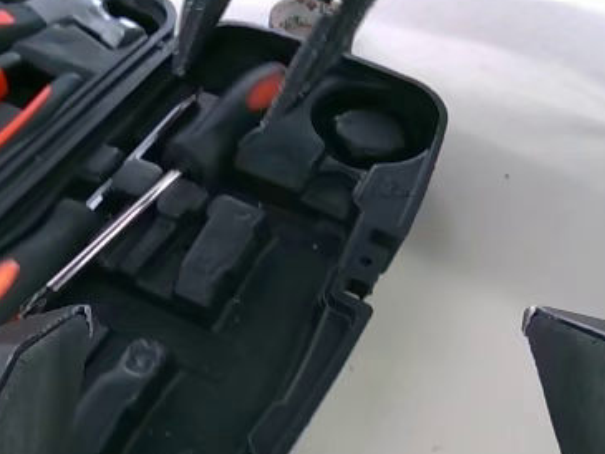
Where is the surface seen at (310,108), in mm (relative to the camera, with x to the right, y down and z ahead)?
(3, -54, 312)

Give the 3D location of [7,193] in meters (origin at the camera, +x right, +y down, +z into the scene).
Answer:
(-0.115, -0.014, 0.252)

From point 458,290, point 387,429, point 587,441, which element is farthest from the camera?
point 458,290

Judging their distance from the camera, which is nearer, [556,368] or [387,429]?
[556,368]

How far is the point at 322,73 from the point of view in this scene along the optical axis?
0.297m

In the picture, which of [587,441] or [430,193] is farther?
[430,193]

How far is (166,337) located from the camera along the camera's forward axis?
0.235 meters

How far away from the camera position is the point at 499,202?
12.49 inches

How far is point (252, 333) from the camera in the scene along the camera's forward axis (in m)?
0.240

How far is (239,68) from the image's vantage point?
347 mm

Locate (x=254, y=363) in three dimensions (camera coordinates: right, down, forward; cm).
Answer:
(-1.7, 4.9, 23.1)

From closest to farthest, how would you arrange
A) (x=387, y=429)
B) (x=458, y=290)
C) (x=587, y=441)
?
(x=587, y=441)
(x=387, y=429)
(x=458, y=290)

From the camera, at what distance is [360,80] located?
0.334 meters

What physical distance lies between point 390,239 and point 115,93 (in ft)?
0.462

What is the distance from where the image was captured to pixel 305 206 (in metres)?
0.283

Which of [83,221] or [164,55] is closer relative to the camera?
[83,221]

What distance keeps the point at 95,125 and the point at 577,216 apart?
0.731 ft

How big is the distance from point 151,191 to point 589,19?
0.321m

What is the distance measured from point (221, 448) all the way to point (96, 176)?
12.8 cm

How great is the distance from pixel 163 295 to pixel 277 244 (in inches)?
2.16

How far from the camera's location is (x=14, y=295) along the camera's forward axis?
8.65 inches

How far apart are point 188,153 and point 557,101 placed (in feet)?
0.708

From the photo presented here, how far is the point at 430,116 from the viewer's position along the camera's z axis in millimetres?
314
